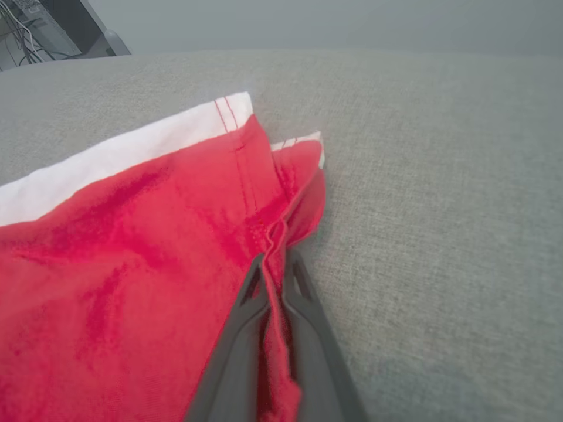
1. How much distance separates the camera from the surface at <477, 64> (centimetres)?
17.8 centimetres
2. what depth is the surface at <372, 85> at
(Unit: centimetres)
18.6 centimetres
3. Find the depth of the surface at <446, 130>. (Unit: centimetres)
15.0 centimetres
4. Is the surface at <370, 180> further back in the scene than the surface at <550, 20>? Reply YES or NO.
NO
